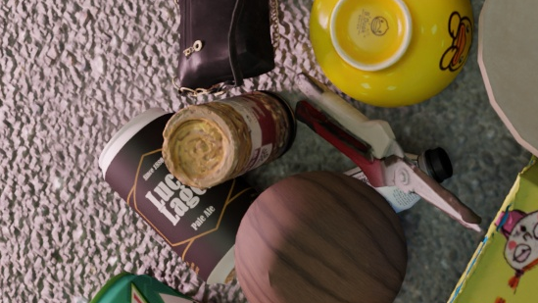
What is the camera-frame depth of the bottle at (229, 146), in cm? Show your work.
Opposite edges: (164, 161), (292, 110)
True size across the view ≈ 9.8 cm
Size in pixels = √((292 − 164)² + (161 − 110)²) = 138 px
Focal length ≈ 900 px
Distance = focal length × true size ÷ size in pixels = 900 × 9.8 ÷ 138 = 63.9 cm
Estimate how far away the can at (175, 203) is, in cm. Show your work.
Opposite edges: (105, 144), (235, 277)
True size across the view ≈ 13.7 cm
Size in pixels = √((235 − 105)² + (277 − 144)²) = 186 px
Distance = focal length × true size ÷ size in pixels = 900 × 13.7 ÷ 186 = 66.3 cm
